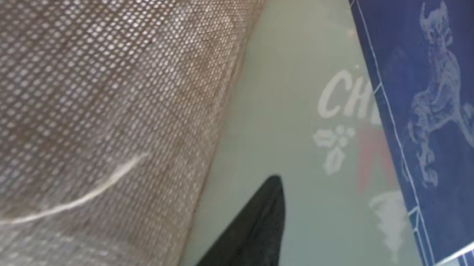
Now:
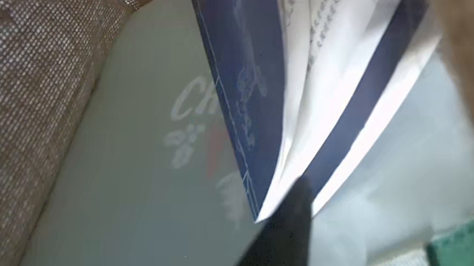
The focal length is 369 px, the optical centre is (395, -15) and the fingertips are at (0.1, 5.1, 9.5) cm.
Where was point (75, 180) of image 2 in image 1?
[230, 164]
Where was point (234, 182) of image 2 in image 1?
[391, 205]
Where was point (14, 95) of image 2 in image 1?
[189, 78]
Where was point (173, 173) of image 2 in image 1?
[326, 178]
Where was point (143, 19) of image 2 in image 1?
out of view
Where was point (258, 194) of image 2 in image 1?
[435, 243]
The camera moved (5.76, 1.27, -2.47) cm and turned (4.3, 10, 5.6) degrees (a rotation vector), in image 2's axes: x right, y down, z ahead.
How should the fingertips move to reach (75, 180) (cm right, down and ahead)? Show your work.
Match in image 1: (230, 164)
Lens distortion: small
Without the rotation = (230, 164) rotated by (-4.3, -10, -5.6) degrees = (159, 241)
Shift in x = 159 - 75 = 84 px
Pixels from centre = 159 - 395 = -236 px
Depth = (focal length × move right - pixels from centre × move ahead) / shift = (369 × 5.76 - (-236) × (-2.47)) / 84 = (2125.44 - 582.92) / 84 = 1542.52 / 84 = 18.4 cm
Right of the camera ≈ -16.0 cm
Down from the camera ≈ 9.1 cm
Offset = (right, down, depth) - fingertips = (-16.0, 9.1, 18.4) - (0.1, 5.1, 9.5) = (-16.1, 4.0, 8.9) cm
Between the fingers? no
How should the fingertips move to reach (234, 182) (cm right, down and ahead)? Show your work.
Match in image 1: (391, 205)
Lens distortion: small
Without the rotation = (391, 205) rotated by (-4.3, -10, -5.6) degrees = (349, 250)
Shift in x = 349 - 234 = 115 px
Pixels from centre = 349 - 395 = -46 px
Depth = (focal length × move right - pixels from centre × move ahead) / shift = (369 × 5.76 - (-46) × (-2.47)) / 115 = (2125.44 - 113.62) / 115 = 2011.82 / 115 = 17.5 cm
Right of the camera ≈ -7.7 cm
Down from the camera ≈ 8.8 cm
Offset = (right, down, depth) - fingertips = (-7.7, 8.8, 17.5) - (0.1, 5.1, 9.5) = (-7.8, 3.7, 8.0) cm
Between the fingers? no
